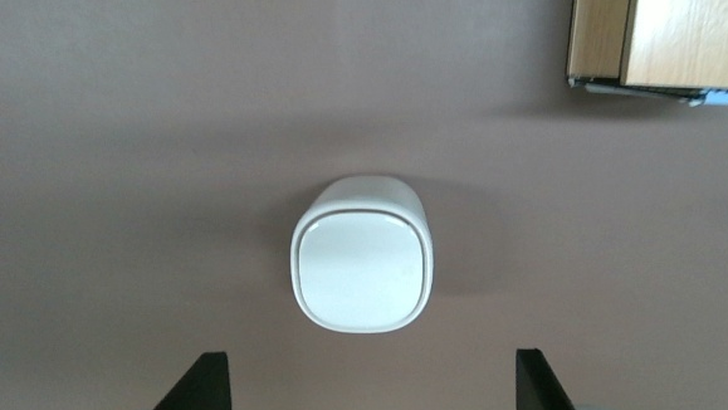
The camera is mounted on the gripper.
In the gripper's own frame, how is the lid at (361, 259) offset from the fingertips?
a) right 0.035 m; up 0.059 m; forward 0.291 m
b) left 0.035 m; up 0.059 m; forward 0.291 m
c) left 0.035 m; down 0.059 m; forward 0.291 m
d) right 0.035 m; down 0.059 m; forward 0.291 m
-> c) left 0.035 m; down 0.059 m; forward 0.291 m
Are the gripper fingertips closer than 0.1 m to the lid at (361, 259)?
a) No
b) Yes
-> a) No
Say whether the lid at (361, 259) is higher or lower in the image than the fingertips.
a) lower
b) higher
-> b) higher
